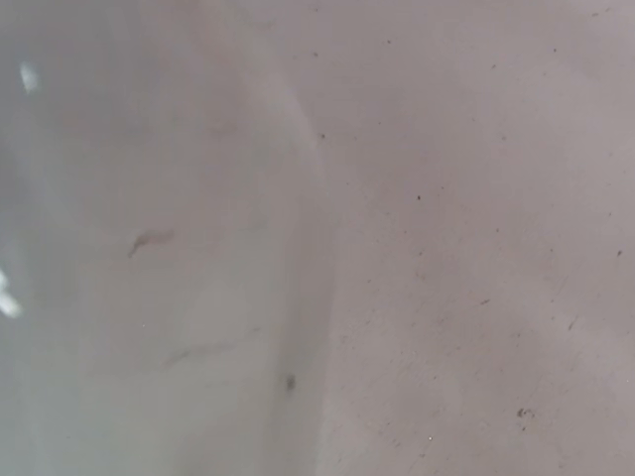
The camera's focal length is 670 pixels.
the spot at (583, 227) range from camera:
0.262 m
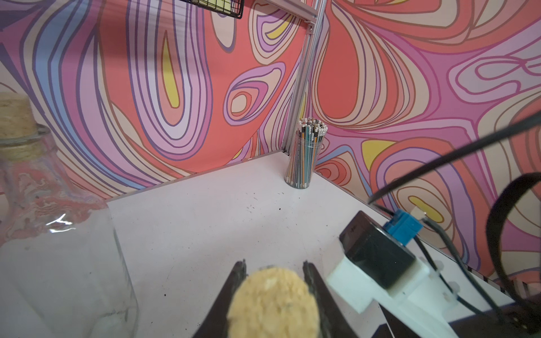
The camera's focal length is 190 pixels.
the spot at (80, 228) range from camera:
0.147 m
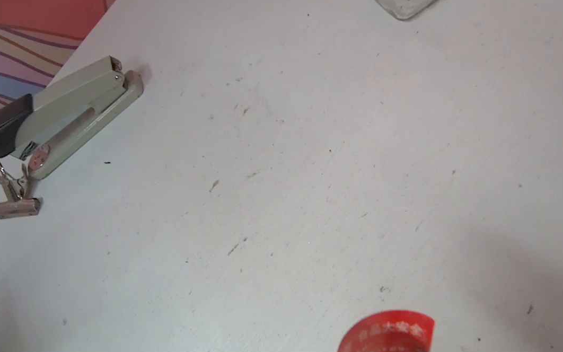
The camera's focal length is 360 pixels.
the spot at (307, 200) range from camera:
0.246 m
